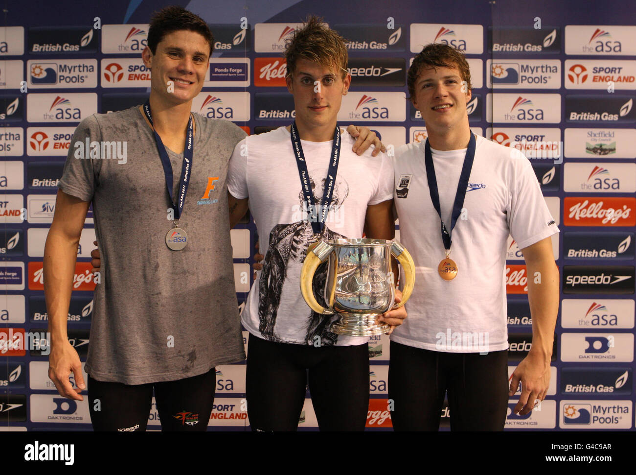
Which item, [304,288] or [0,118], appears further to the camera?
[0,118]

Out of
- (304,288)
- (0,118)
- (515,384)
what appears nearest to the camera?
(304,288)

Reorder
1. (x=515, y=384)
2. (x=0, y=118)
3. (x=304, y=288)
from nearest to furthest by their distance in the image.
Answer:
(x=304, y=288), (x=515, y=384), (x=0, y=118)

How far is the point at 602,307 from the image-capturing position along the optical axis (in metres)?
2.88

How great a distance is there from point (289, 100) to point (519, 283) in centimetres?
185

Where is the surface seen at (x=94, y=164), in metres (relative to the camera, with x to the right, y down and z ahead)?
(-0.83, -0.27, 1.70)

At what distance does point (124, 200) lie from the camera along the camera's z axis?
1723mm

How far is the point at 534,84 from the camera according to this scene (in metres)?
2.77

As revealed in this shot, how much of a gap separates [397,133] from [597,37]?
1.30 metres

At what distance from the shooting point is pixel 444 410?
3029mm

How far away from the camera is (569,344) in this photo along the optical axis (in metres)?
2.92

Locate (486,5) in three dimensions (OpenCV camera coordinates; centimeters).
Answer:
(98, -135, 267)

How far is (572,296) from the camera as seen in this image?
9.46 ft

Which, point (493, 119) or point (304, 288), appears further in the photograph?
point (493, 119)

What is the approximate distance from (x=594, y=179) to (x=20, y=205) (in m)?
3.52

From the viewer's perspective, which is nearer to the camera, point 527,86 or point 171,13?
point 171,13

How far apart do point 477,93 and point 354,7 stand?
0.90 m

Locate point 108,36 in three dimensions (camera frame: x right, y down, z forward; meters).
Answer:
(-1.21, -1.16, 2.64)

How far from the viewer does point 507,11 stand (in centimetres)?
267

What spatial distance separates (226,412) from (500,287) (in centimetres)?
200

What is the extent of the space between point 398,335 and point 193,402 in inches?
33.8

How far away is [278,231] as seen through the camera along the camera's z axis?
1776 mm

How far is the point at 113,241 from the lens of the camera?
1.74 m
